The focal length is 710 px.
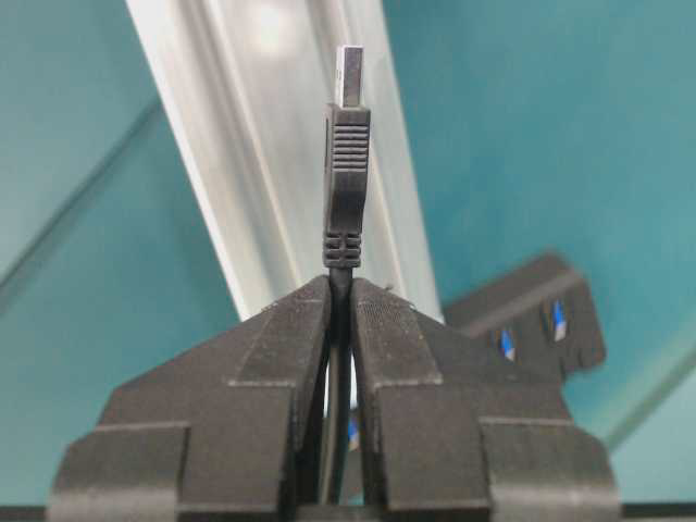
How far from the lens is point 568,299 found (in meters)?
0.250

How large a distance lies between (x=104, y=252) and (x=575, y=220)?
16.2 centimetres

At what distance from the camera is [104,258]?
0.720 ft

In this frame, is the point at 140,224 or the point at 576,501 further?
the point at 140,224

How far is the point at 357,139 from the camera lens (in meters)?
0.145

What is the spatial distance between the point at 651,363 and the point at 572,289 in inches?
2.99

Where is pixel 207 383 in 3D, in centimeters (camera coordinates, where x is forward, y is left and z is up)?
(8.7, 1.7, -1.4)

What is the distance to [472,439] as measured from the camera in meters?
0.074

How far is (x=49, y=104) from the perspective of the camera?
0.195m

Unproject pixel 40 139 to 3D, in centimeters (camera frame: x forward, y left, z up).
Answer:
(19.9, 8.5, 3.7)

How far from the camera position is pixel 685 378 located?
1.004 feet

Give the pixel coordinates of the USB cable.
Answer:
(347, 164)

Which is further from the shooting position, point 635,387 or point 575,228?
point 635,387

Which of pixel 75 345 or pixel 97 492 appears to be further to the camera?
pixel 75 345

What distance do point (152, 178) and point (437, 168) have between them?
0.091 meters

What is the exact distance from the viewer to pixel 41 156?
0.660ft

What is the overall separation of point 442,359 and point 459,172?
0.148m

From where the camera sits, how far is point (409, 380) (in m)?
0.088
